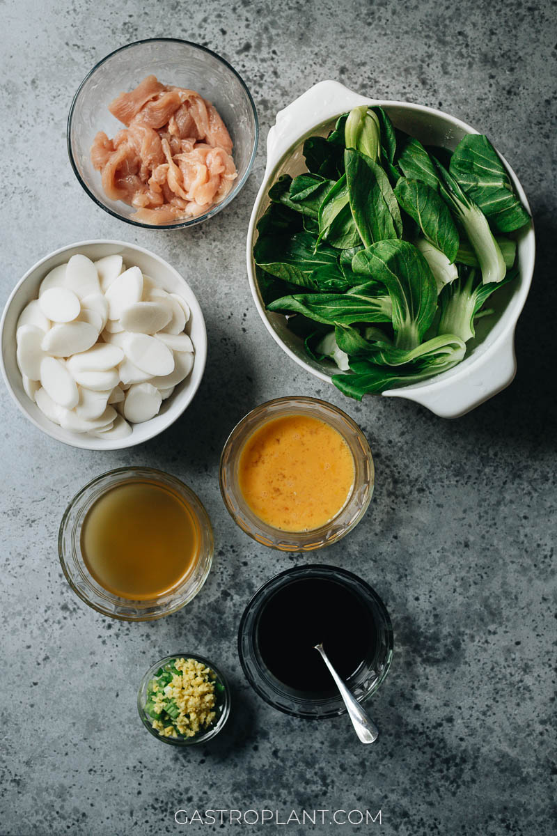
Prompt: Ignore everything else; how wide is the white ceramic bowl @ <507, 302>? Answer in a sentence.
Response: From the image, the width of the white ceramic bowl @ <507, 302> is estimated at 19.3 cm.

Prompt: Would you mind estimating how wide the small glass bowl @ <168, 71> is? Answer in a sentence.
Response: The small glass bowl @ <168, 71> measures 13.8 cm across.

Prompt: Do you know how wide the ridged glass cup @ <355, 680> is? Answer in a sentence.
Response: Width-wise, the ridged glass cup @ <355, 680> comes in at 11.2 cm.

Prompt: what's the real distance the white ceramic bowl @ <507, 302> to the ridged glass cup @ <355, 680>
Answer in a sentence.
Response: As the crow flies, the white ceramic bowl @ <507, 302> to the ridged glass cup @ <355, 680> is 29.4 cm.

